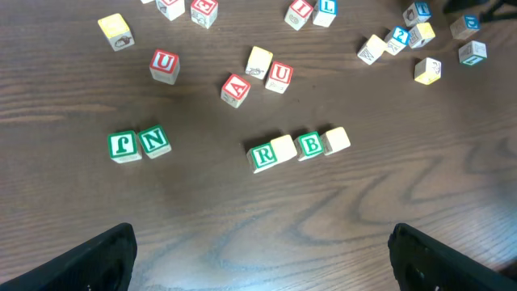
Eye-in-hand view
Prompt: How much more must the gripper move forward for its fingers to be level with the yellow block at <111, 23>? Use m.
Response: 0.306 m.

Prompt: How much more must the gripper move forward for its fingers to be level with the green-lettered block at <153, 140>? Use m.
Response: 0.216 m.

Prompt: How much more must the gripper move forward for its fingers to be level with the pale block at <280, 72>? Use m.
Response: 0.315 m.

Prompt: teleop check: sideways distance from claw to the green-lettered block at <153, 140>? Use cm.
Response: Left 12.8 cm.

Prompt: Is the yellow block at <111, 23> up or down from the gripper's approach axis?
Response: Up.

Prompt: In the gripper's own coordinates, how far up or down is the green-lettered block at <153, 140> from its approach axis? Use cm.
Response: Down 6.1 cm.

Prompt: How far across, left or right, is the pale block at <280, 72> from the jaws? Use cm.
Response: Right 2.9 cm.

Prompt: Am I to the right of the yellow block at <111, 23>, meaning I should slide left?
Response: Yes.

